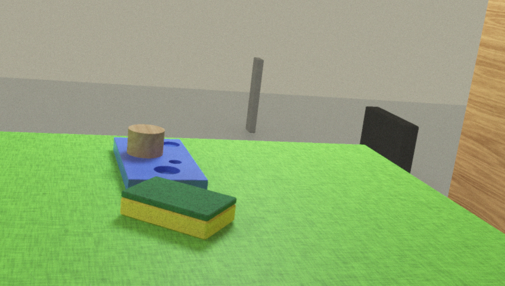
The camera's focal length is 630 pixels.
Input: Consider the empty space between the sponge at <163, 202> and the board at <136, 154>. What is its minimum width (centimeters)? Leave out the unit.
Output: 1.2
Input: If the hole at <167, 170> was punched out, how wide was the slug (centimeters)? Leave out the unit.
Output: 2.9
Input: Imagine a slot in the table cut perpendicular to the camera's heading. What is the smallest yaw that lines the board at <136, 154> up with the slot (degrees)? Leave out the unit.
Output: 73
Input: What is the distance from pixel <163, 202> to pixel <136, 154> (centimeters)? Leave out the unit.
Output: 16.1
